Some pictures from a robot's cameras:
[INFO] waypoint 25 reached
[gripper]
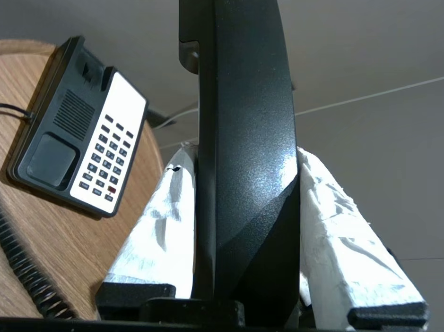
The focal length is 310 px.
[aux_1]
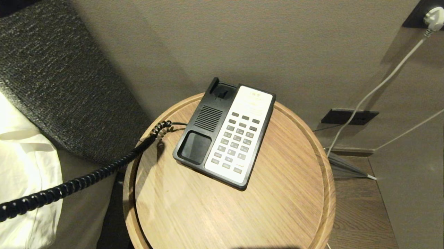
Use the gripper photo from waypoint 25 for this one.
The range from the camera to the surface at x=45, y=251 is 37.4 centimetres.
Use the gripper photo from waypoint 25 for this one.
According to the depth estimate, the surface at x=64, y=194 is 37.5 centimetres from the camera.
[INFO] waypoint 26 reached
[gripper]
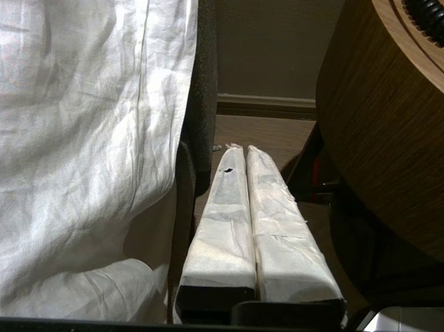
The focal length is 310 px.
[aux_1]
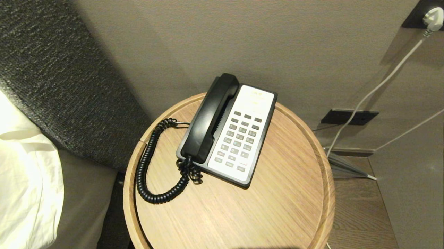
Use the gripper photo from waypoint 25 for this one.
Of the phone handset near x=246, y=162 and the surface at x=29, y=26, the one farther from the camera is the surface at x=29, y=26.
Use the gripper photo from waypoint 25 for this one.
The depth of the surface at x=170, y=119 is 101.3 centimetres.
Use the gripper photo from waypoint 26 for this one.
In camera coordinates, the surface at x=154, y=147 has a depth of 21.9 centimetres.
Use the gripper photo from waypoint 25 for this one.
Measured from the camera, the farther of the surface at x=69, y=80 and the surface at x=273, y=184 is the surface at x=69, y=80.
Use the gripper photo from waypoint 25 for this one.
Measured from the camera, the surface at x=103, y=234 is 46.0 centimetres away.
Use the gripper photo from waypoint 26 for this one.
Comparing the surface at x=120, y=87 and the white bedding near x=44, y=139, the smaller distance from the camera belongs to the white bedding near x=44, y=139.
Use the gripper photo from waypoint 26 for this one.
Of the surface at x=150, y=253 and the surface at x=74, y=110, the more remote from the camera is the surface at x=150, y=253.
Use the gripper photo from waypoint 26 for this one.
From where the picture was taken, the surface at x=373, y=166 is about 28.2 centimetres away.
